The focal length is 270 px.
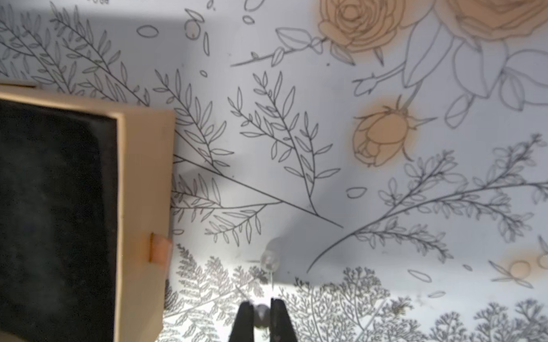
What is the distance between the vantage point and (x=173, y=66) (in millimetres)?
93

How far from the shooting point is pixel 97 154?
0.221 ft

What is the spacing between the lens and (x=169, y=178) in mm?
96

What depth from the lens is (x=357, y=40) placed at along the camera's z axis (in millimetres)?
87

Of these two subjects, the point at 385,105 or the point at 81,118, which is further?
the point at 385,105

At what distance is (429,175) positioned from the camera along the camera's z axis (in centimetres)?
9.5

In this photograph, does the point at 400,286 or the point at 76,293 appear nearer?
the point at 76,293

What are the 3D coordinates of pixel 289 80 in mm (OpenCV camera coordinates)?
(5, -29, 91)

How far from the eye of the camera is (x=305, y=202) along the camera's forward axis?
10.0 cm

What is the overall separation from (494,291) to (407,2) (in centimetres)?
9.9

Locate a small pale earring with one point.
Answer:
(261, 313)

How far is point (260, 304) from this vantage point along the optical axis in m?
0.112

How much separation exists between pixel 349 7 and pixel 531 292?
0.113 metres

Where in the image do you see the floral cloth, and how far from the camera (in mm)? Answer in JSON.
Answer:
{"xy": [409, 213], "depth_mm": 98}

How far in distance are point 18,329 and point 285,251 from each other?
0.100m

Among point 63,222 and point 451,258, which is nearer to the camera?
point 63,222

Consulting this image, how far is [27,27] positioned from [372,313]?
0.553ft

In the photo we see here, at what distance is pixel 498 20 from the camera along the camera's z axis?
83 millimetres

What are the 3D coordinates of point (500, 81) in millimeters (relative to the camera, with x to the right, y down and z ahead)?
(70, -26, 87)
